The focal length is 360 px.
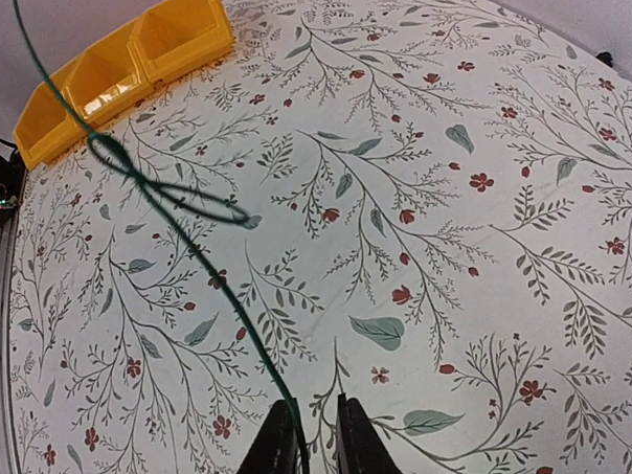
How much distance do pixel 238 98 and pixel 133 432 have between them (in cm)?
32.9

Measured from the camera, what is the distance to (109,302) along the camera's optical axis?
268 mm

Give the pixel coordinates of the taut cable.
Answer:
[223, 286]

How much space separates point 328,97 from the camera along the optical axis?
318 millimetres

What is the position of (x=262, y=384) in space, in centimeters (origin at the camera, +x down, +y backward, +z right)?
(9.0, -20.4, -3.3)

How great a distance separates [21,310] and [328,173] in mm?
366

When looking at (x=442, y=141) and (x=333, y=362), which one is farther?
(x=442, y=141)

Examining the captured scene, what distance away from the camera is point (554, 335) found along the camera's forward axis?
0.169m

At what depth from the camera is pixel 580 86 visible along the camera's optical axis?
248 millimetres

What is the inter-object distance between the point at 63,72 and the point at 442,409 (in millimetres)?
682

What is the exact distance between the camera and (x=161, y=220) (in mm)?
298

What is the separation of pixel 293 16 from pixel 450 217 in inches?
15.08

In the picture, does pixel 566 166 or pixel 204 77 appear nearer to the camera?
pixel 566 166

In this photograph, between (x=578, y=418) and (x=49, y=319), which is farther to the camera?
(x=49, y=319)

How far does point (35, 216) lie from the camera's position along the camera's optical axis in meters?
0.380

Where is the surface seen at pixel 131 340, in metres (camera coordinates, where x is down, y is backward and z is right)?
(0.081, -0.243, -0.142)

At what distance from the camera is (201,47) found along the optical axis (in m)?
0.388

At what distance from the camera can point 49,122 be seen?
0.466 metres
